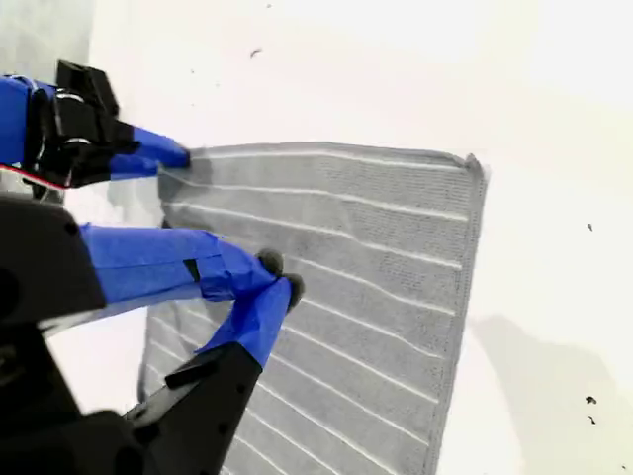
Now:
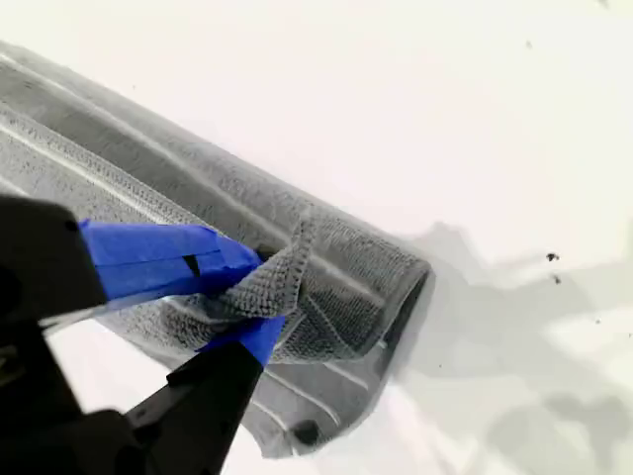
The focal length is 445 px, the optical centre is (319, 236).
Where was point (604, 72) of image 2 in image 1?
out of view
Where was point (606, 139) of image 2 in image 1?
out of view
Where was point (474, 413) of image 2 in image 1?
out of view
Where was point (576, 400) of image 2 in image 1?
out of view
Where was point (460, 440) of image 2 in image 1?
out of view
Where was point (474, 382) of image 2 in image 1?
out of view
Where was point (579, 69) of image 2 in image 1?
out of view
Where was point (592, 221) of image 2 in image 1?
out of view
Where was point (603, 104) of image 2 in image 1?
out of view
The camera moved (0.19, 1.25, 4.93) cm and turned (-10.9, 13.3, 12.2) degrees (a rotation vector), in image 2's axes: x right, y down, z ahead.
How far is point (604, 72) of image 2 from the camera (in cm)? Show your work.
Same point in image 1: out of view, so can't triangulate
Depth: about 14.5 cm
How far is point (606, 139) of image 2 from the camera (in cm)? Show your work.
Same point in image 1: out of view, so can't triangulate
Depth: about 15.2 cm
